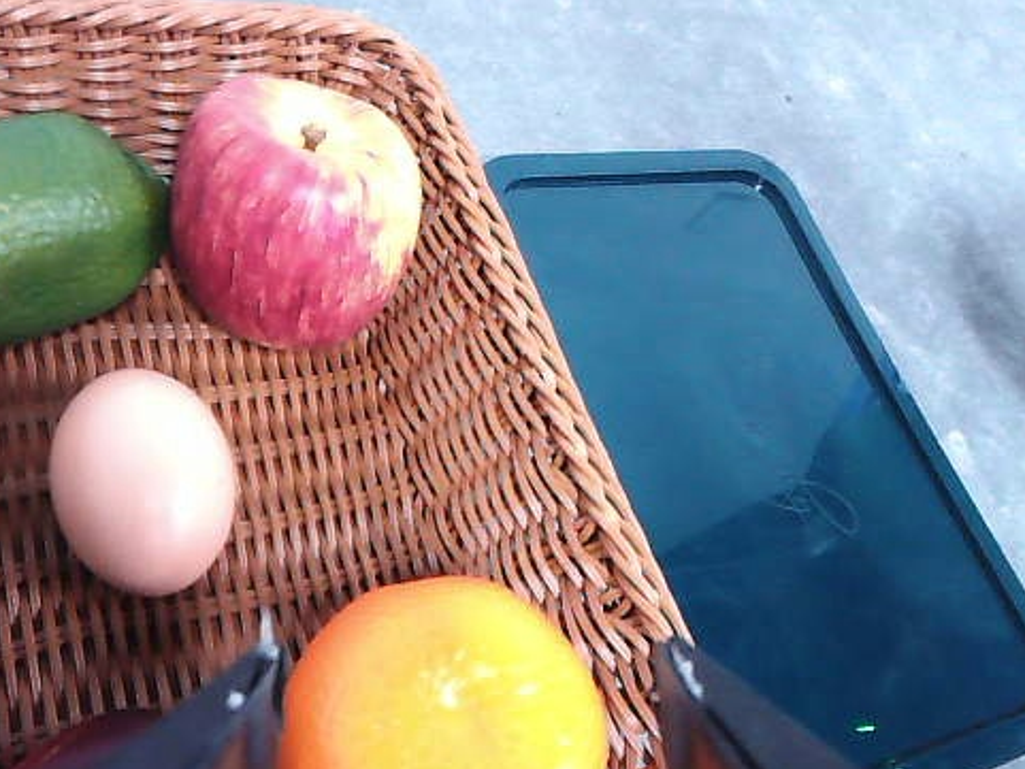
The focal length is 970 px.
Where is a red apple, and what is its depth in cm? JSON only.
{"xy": [297, 192], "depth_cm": 25.4}
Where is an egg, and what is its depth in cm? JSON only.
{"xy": [141, 461], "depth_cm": 23.5}
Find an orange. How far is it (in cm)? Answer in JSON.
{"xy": [444, 757], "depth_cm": 20.6}
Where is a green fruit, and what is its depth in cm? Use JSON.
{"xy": [5, 231], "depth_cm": 24.2}
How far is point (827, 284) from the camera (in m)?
0.427
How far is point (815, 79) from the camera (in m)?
0.517
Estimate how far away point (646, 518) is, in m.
0.337
